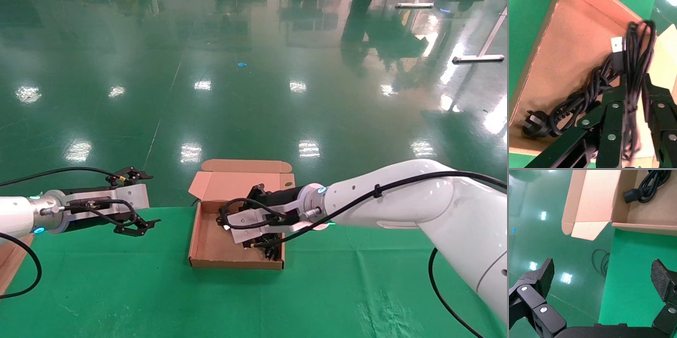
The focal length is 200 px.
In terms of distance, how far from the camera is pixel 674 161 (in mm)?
71

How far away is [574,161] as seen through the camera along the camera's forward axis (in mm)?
92

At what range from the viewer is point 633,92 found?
15.0 cm

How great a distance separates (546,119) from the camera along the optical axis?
10.21 inches

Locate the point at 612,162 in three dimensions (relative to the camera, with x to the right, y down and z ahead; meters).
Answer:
(0.008, 0.030, 0.075)

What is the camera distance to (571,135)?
9.6 cm

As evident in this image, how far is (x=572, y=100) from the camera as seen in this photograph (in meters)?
0.27

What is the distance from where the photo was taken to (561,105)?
26.8cm

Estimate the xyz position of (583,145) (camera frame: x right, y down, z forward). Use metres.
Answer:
(-0.004, 0.029, 0.097)

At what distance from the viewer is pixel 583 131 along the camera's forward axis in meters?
0.10

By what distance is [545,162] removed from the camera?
0.267 ft
